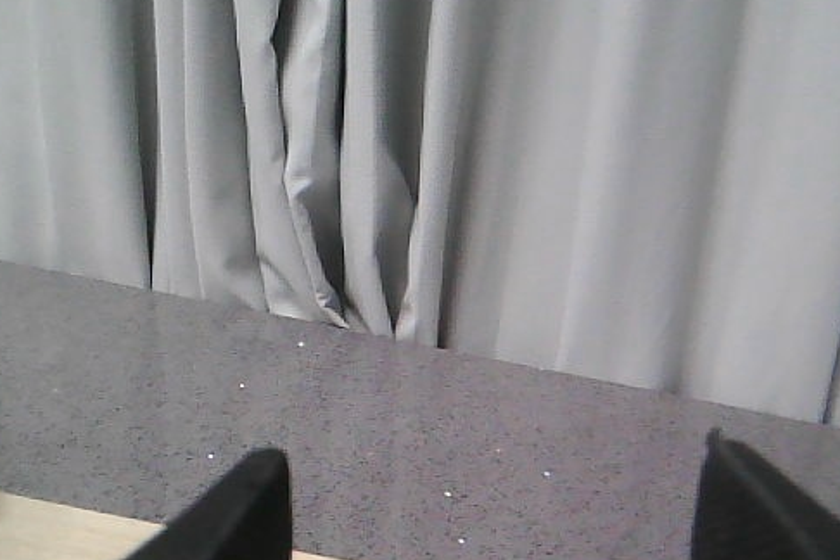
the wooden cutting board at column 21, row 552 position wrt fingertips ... 25.0 cm to the left, 22.2 cm down, 27.2 cm forward
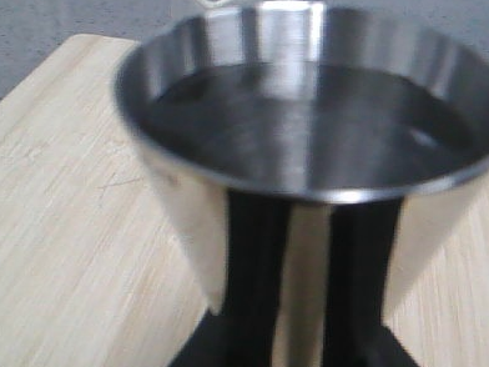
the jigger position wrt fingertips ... 0.4 cm to the right, 3.9 cm up, 0.6 cm forward
